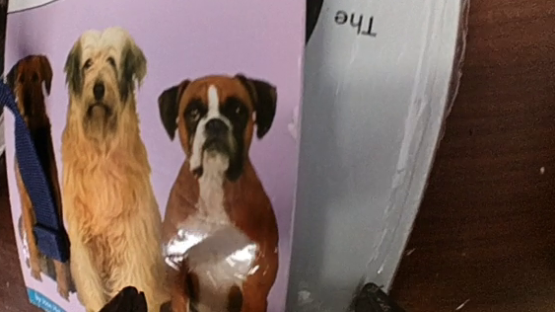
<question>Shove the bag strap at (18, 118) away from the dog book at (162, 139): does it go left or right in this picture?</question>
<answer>left</answer>
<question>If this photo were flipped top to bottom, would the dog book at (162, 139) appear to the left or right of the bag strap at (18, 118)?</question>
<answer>right</answer>
